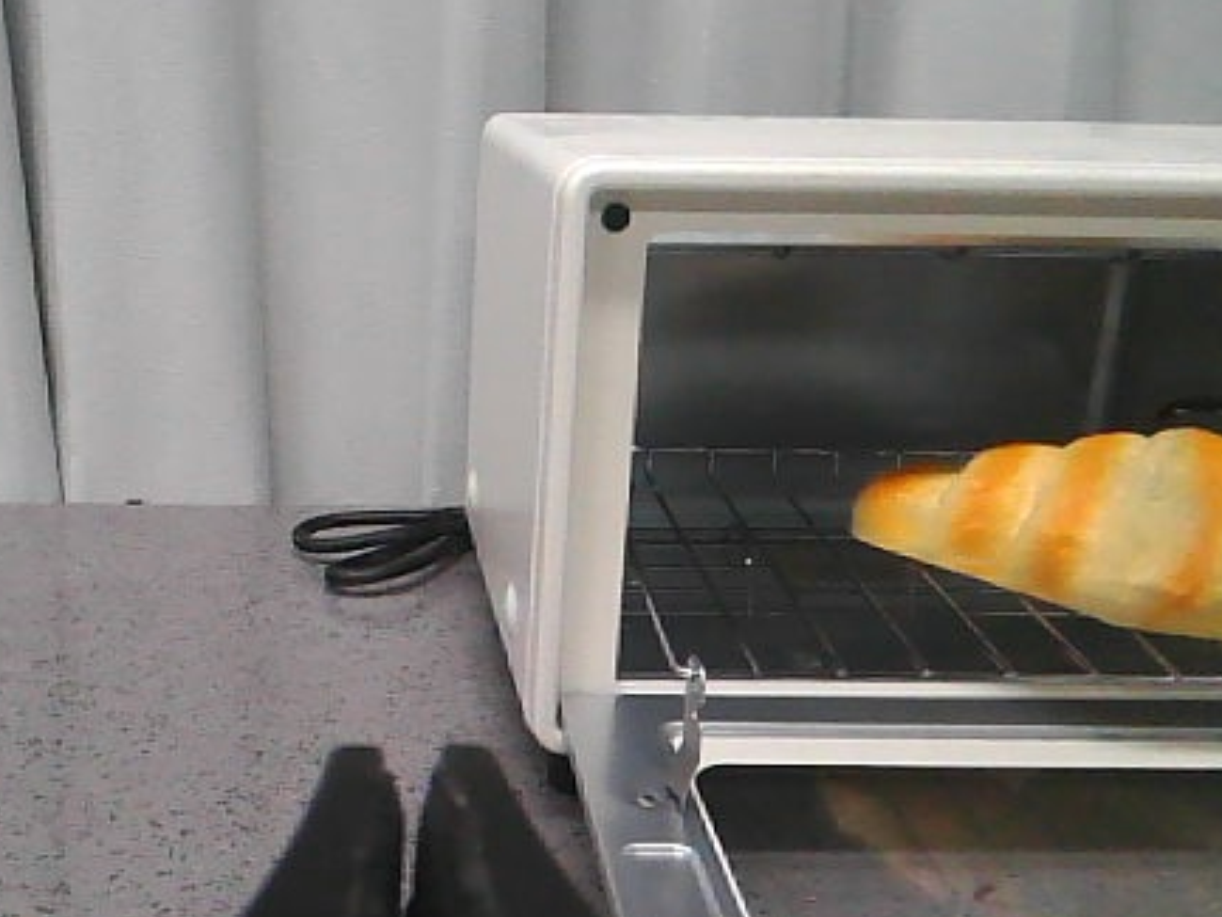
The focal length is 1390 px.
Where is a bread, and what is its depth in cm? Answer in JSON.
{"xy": [1164, 534], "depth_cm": 38.2}
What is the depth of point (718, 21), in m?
0.66
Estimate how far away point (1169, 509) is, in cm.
38.5
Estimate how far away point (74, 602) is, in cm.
58.6
